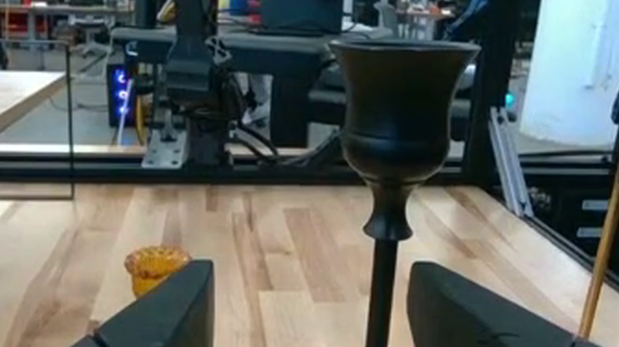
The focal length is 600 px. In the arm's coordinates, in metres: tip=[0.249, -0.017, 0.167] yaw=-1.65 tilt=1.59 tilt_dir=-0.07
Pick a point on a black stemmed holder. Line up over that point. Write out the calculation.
Black stemmed holder: pixel (401, 122)
Where the gripper would land: below the picture
Offset right in the picture ≈ 0.021 m
Offset up in the picture ≈ 0.032 m
Picture right, in the arm's axes = (cos(yaw), sin(yaw)) = (cos(-1.65), sin(-1.65)) = (-0.079, -0.997)
Picture up, in the arm's axes = (-sin(yaw), cos(yaw)) = (0.997, -0.079)
Move = offset right × picture right + offset up × picture up = 0.021 × (-0.079, -0.997) + 0.032 × (0.997, -0.079) = (0.030, -0.023) m
Target = tip + move = (0.249, -0.017) + (0.030, -0.023) = (0.279, -0.040) m
Length of the move = √(0.030² + (-0.023)²) = 0.038 m
Lined up already (within 0.02 m)? 0.038 ≥ 0.02, so no
